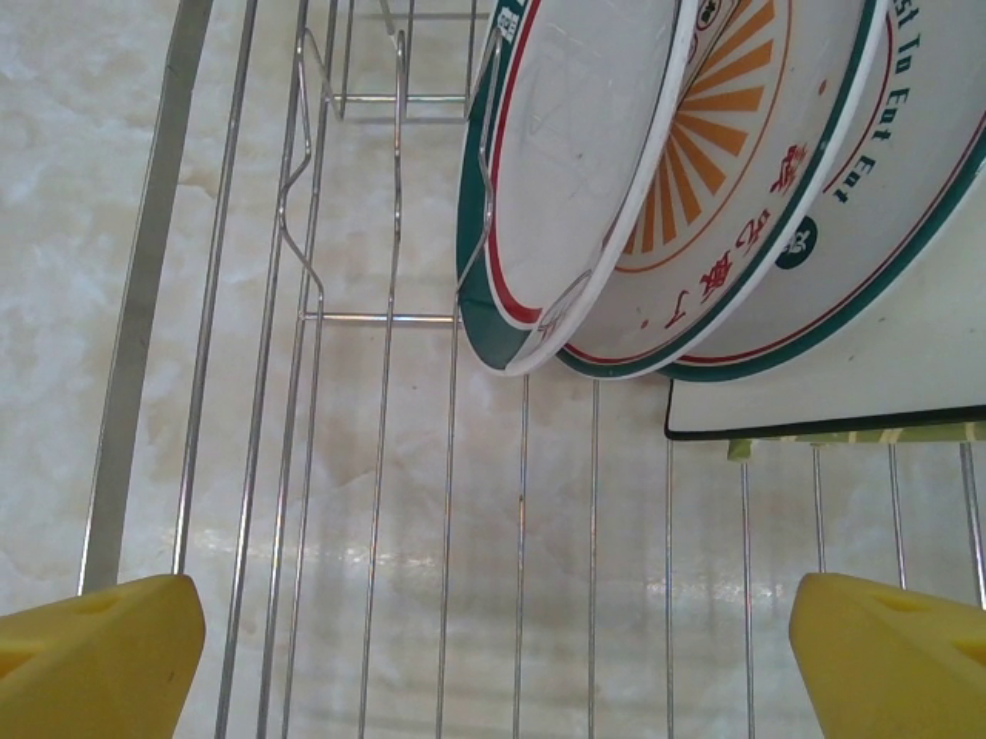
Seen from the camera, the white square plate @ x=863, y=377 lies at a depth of 17.6cm.
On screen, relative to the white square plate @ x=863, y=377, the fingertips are lower.
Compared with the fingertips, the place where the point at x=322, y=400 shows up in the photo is higher.
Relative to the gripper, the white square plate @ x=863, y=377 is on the right.
